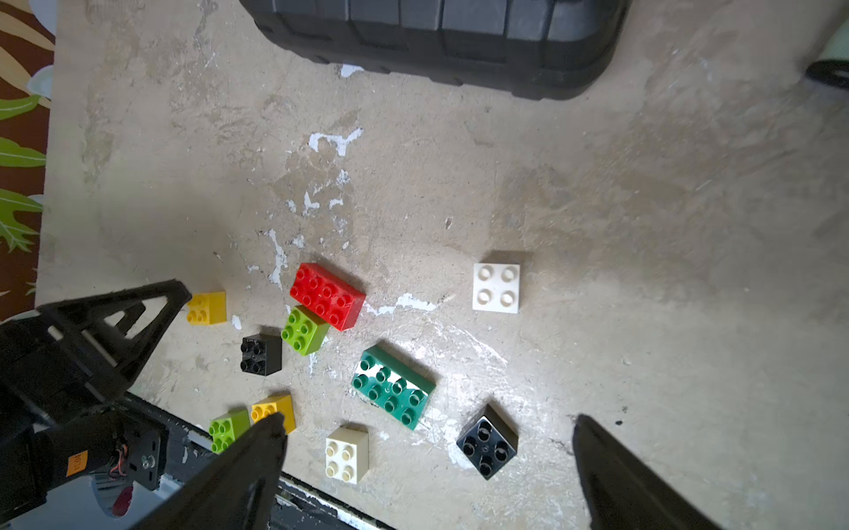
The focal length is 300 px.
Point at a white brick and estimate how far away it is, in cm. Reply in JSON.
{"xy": [497, 287], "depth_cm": 21.1}
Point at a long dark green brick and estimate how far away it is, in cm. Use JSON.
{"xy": [392, 387], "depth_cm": 23.5}
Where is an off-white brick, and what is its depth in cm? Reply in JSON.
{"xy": [346, 454], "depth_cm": 25.3}
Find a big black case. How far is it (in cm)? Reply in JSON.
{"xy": [436, 41], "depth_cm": 18.4}
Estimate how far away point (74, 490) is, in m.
0.42
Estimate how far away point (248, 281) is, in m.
0.32
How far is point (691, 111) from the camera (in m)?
0.19
